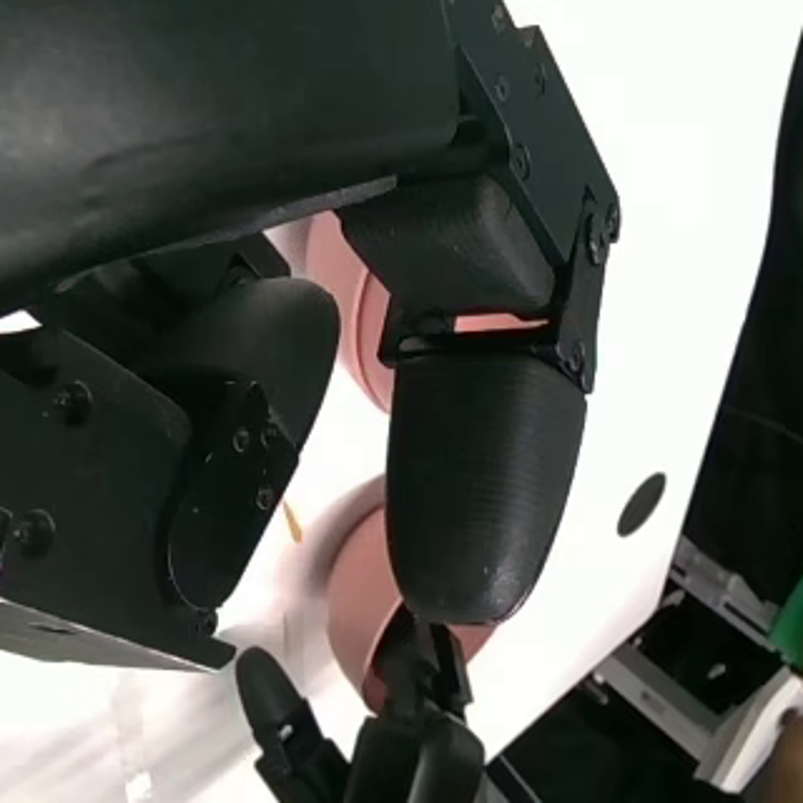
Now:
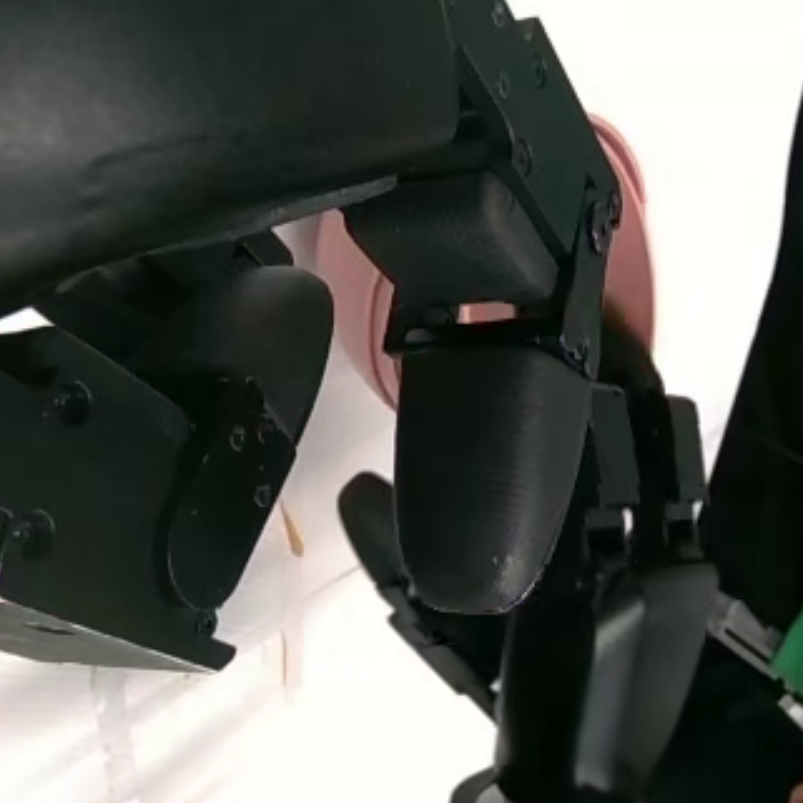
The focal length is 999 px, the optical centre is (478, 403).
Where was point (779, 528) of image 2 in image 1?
[775, 503]
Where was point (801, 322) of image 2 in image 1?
[796, 301]
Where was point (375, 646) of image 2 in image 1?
hidden
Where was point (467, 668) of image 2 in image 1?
moved
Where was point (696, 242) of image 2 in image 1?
[684, 229]
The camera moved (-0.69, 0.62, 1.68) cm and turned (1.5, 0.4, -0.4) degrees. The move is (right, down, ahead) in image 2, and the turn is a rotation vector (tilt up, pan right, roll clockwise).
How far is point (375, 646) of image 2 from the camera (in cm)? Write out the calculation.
Same point in image 1: hidden, so can't triangulate
Depth by eye: about 53.1 cm
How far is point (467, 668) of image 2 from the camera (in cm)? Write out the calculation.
Same point in image 1: it moved, so can't triangulate
Depth by eye: about 32.9 cm
